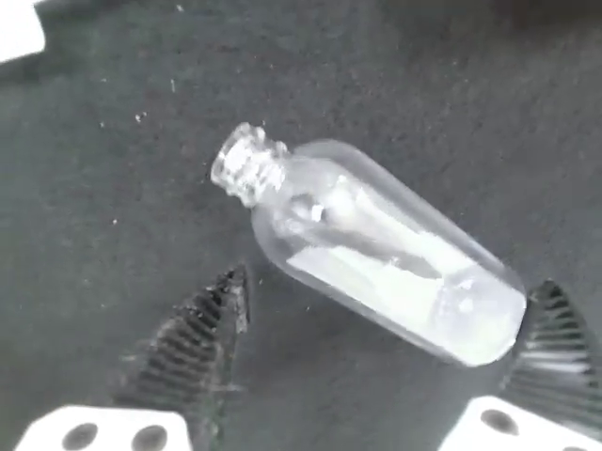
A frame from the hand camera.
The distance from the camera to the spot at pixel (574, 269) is 20 centimeters.
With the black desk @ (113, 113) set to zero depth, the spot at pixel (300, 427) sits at 7 centimeters.
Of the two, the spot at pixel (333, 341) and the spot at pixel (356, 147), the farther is the spot at pixel (333, 341).
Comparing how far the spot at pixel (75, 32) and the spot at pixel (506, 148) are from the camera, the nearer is the spot at pixel (75, 32).
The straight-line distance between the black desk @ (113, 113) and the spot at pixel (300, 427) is 15 centimeters.
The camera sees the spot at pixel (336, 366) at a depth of 18 centimeters.
